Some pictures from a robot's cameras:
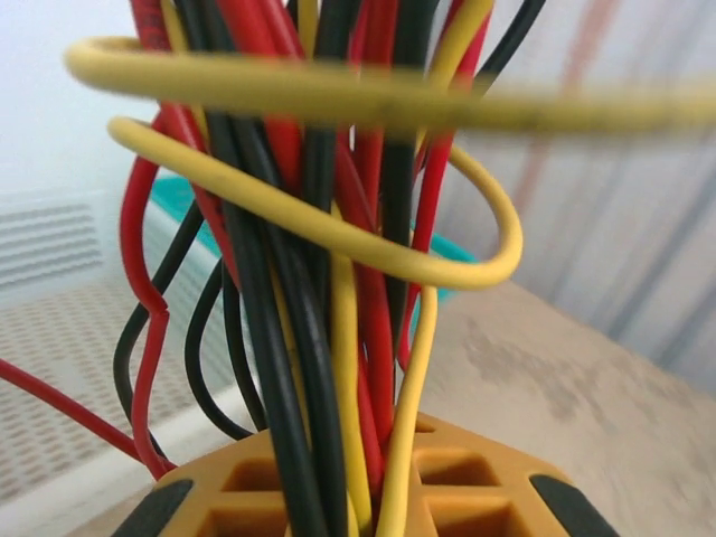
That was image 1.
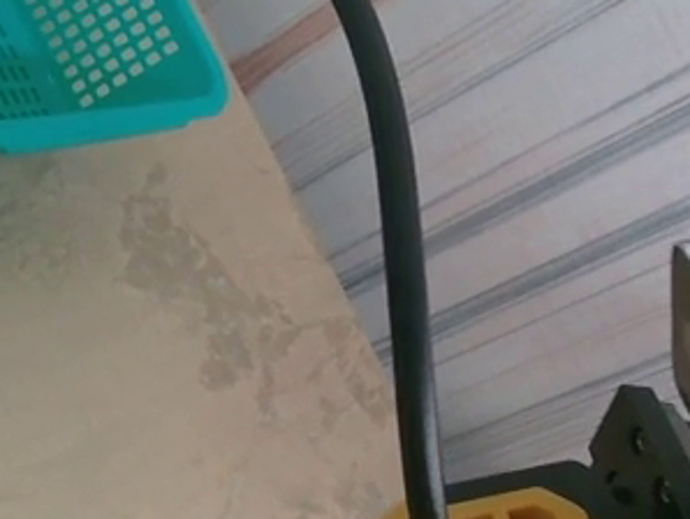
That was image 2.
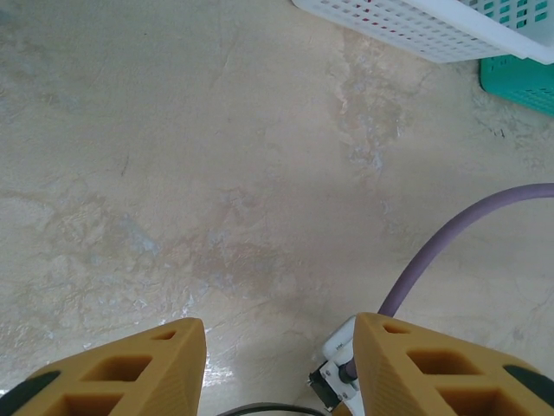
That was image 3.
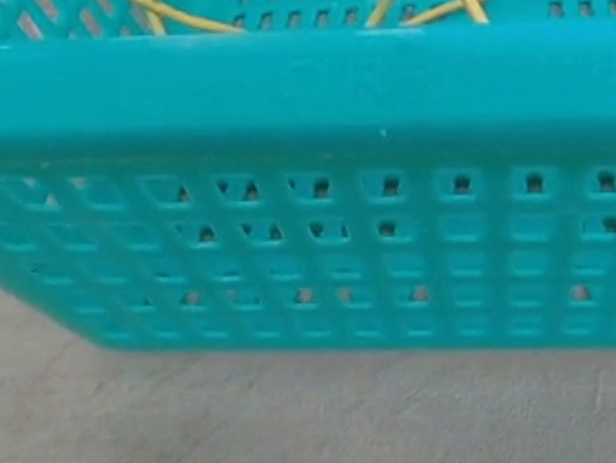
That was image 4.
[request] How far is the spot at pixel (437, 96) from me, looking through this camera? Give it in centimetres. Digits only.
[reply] 8.8
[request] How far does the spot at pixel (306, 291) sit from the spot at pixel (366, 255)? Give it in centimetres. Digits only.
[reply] 2.2
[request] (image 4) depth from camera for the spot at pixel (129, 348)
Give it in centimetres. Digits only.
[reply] 20.0
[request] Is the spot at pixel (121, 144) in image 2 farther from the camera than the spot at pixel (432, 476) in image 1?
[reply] yes
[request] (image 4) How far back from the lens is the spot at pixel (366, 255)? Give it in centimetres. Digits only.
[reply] 14.4
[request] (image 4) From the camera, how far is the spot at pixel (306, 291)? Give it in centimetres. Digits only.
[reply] 16.1
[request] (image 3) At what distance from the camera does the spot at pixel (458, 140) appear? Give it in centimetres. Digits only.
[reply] 38.3
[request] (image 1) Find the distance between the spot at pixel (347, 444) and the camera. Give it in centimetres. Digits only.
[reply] 5.9
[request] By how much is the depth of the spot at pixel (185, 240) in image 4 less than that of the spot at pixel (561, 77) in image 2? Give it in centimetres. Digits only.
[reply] 61.5
